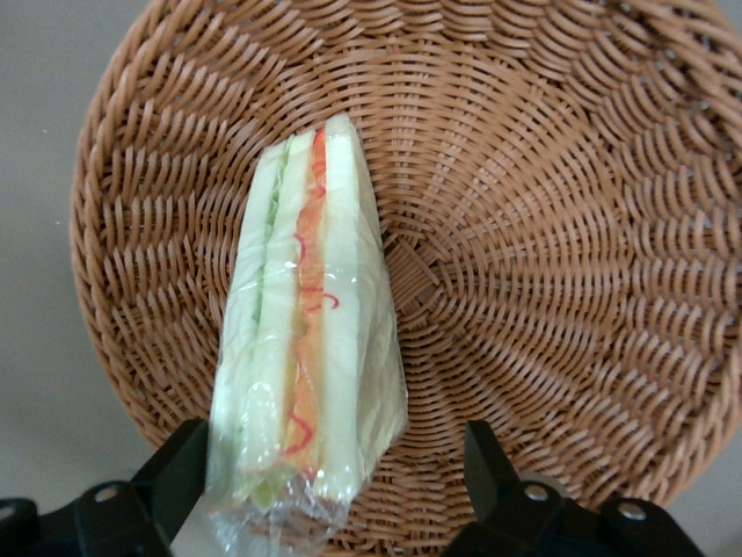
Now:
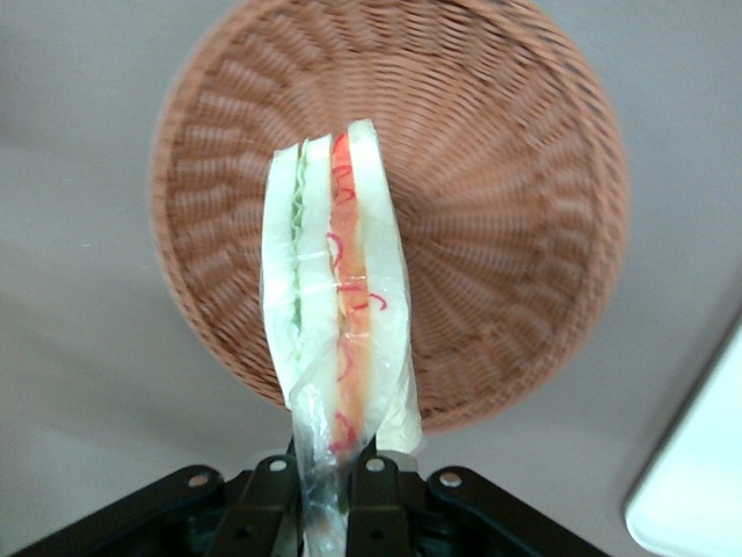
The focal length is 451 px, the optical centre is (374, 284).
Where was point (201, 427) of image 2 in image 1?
[72, 447]
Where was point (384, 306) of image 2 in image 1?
moved
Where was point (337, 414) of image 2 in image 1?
moved
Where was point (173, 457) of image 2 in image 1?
[21, 473]
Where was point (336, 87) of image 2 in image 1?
[405, 76]
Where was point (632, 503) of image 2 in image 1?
out of view
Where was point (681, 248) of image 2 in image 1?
out of view
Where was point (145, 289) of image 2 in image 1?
[48, 251]
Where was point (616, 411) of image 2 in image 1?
out of view
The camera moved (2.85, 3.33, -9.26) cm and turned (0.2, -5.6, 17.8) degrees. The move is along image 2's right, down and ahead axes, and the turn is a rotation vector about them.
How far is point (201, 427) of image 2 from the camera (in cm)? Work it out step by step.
Match in image 1: (72, 447)
Lens distortion: small
With the camera's turn undone = (72, 447) rotated by (-0.2, 5.6, -17.8) degrees = (191, 514)
Shift in y = 514 − 427 = 87 px
Pixels from centre = 514 − 284 = 230 px
Depth = (focal length × move down − pixels from centre × move ahead) ÷ shift = (451 × 3.33 − 230 × (-9.26)) ÷ 87 = (1501.83 − (-2129.8)) ÷ 87 = 3631.63 ÷ 87 = 41.7 cm
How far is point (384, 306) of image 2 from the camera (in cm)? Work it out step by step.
Match in image 1: it moved, so can't triangulate
Depth ≈ 15.0 cm
